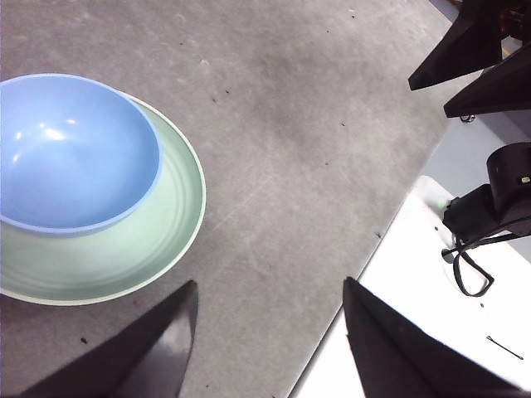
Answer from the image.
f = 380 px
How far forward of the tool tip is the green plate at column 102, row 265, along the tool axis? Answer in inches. 6 inches
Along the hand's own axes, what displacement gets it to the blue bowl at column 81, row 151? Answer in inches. Left 6 inches, up 0 inches and forward 8 inches
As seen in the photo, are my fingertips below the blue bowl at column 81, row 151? Yes
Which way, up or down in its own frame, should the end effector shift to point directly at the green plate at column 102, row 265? Down
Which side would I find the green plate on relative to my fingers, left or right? Left
